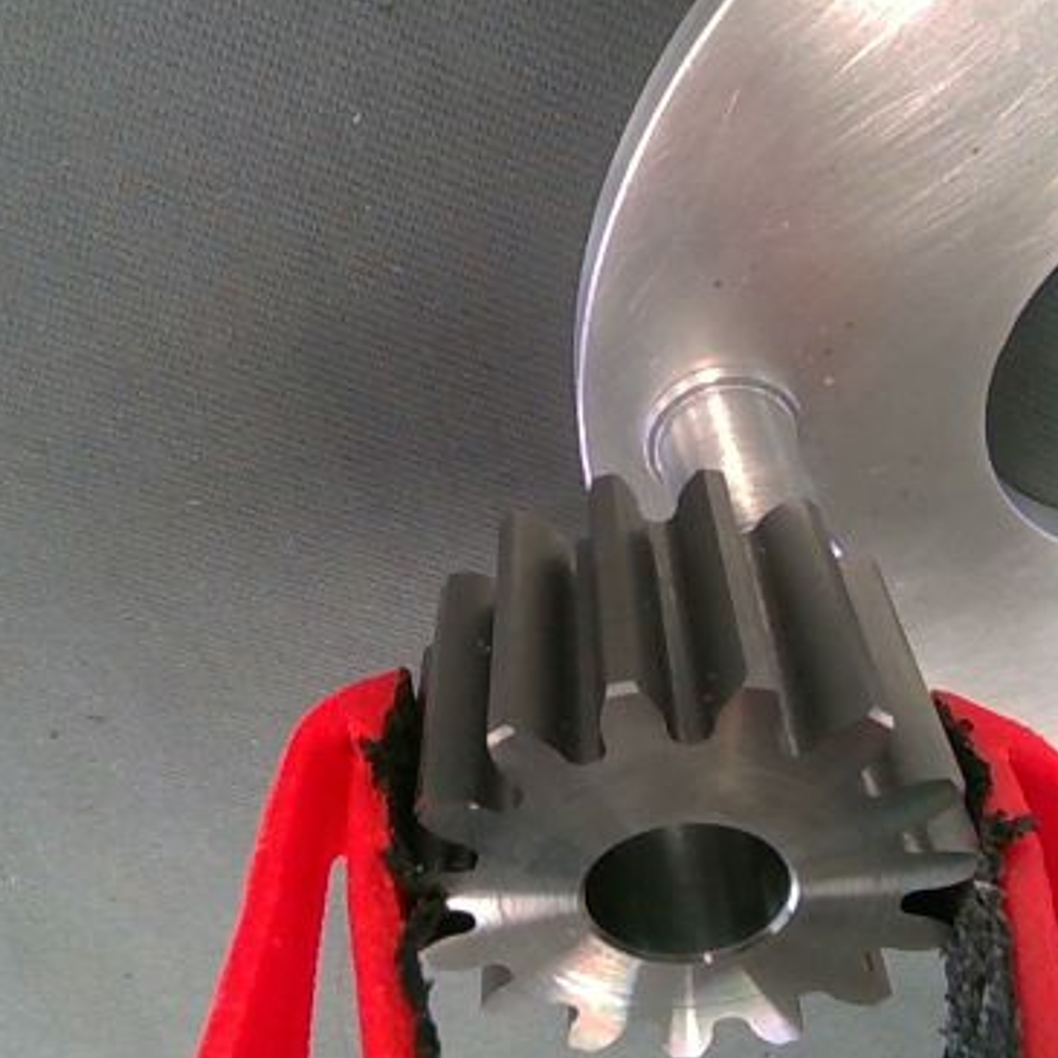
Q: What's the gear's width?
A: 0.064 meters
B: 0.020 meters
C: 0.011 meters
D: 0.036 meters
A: D
